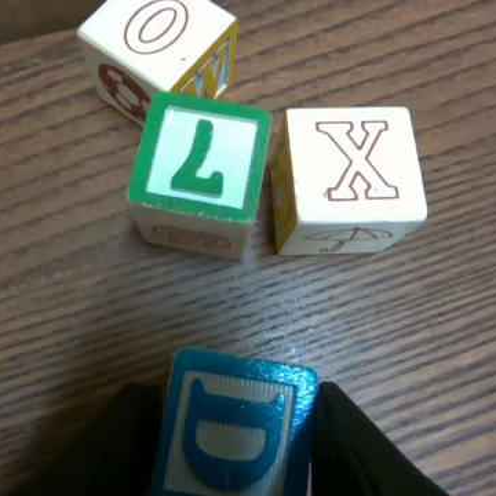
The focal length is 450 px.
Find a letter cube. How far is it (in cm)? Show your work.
Location: (237, 420)
Edges: (164, 420), (310, 436)
Span in the image = √((310 − 164)² + (436 − 420)²) = 147 px
True span ≈ 2.6 cm
Distance = focal length × true span / span in the image = 450 × 2.6 / 147 = 8.0 cm
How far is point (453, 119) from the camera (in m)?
0.144
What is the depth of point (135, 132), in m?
0.141
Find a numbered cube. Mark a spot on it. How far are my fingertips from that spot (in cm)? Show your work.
Where the fingertips would meet: at (215, 407), depth ≈ 9.5 cm
Numbered cube: at (157, 43), depth ≈ 11.5 cm
Forward = object depth − fingertip depth = 11.5 − 9.5 = 2.0 cm
Right of the fingertips ≈ -1.5 cm
Down from the fingertips ≈ -8.7 cm
Distance = √(forward² + right² + down²) = √(2.0² + (-1.5)² + (-8.7)²) = 9.1 cm
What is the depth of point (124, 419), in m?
0.078
